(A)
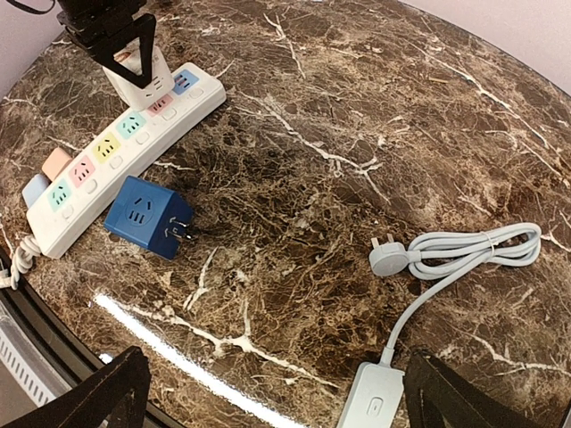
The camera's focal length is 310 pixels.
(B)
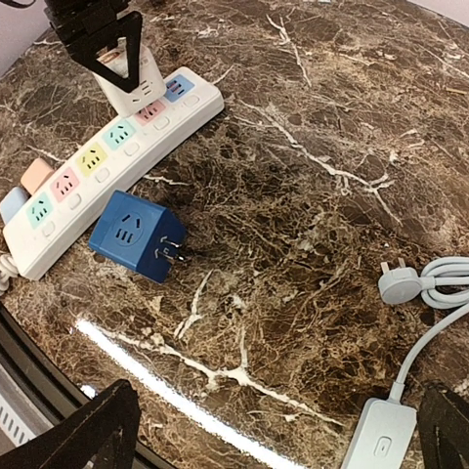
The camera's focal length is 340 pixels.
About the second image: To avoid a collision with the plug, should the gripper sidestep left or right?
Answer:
right
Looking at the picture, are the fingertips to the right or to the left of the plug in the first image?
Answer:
right
